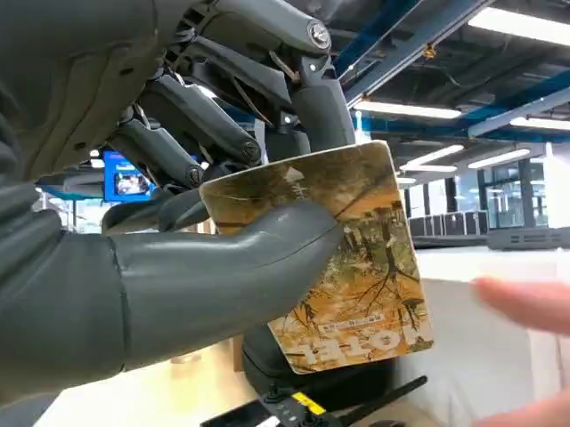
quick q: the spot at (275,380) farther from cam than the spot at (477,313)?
Yes.
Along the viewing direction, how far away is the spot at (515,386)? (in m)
0.381 m.
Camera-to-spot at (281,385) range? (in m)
0.538 m.
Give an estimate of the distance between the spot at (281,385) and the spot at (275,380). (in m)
0.019 m.
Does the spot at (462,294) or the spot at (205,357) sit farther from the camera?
The spot at (205,357).
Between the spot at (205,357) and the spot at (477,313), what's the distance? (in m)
0.699 m.
